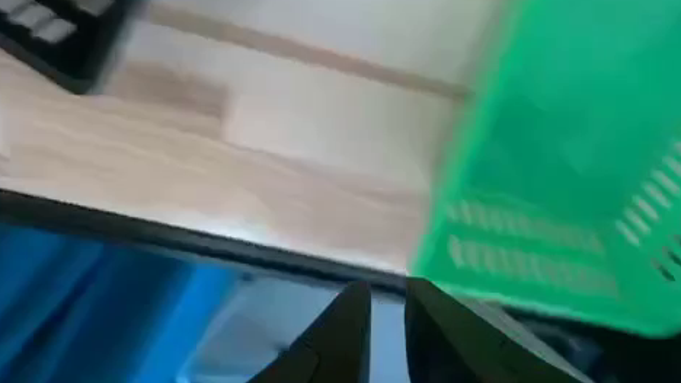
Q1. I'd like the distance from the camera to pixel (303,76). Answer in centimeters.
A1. 20.0 centimeters

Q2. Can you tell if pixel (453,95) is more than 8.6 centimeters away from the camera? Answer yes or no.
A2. Yes

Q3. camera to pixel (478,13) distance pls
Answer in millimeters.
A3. 184 millimeters

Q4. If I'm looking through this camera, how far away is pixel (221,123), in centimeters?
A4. 21.3 centimeters

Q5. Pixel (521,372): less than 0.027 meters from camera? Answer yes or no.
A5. No

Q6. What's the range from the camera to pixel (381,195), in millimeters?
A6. 232 millimeters

